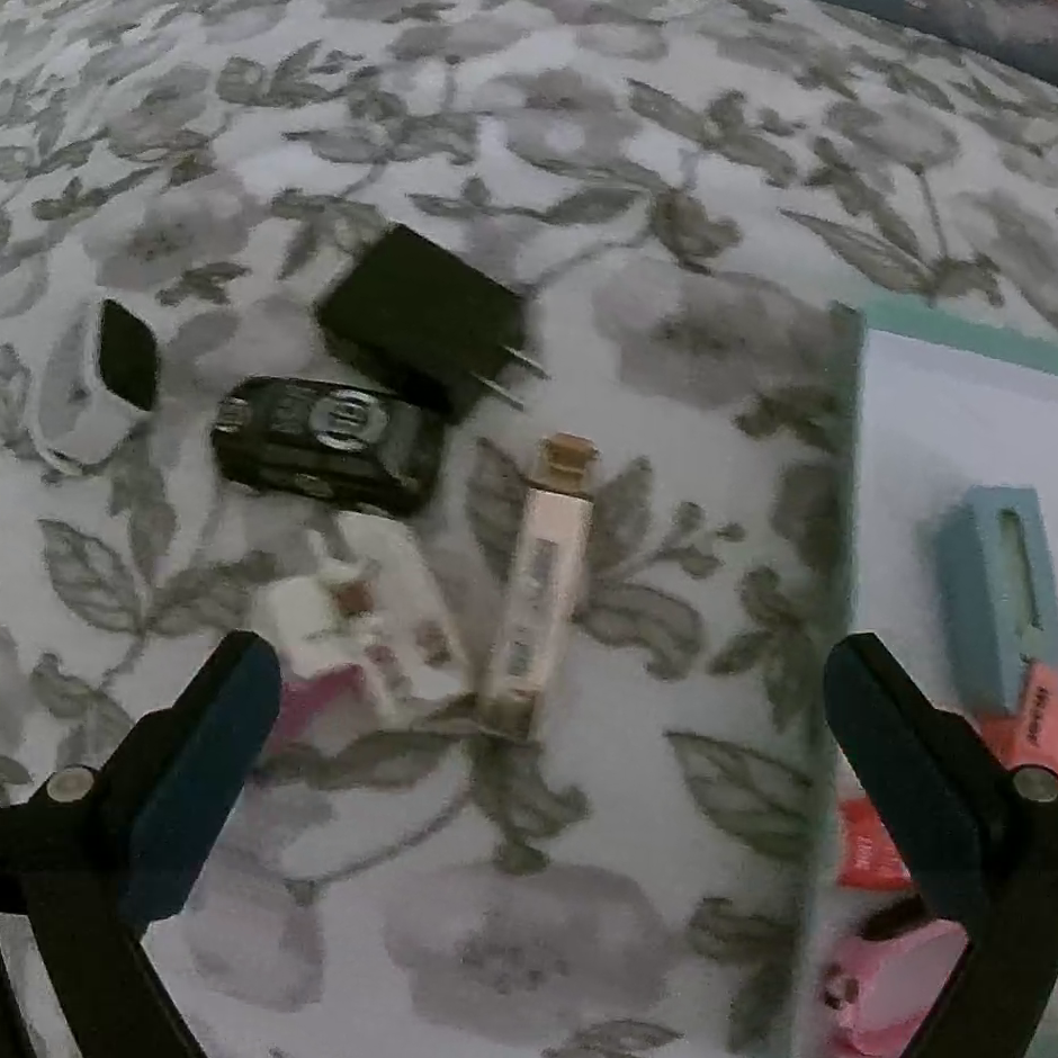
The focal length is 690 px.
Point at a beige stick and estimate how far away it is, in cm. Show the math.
Pixel: (540, 586)
Opposite edges: (508, 735), (578, 437)
Span in the image = sqrt((578 - 508)^2 + (735 - 437)^2) = 306 px
True span: about 7.9 cm
Depth = focal length * true span / span in the image = 690 * 7.9 / 306 = 17.8 cm
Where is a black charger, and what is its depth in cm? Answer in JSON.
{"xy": [428, 322], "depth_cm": 19.1}
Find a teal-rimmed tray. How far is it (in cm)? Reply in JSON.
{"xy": [855, 463], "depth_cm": 16.9}
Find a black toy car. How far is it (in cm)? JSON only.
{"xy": [326, 446], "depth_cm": 17.5}
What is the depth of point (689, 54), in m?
0.285
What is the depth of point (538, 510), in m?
0.175
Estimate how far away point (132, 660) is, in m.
0.174
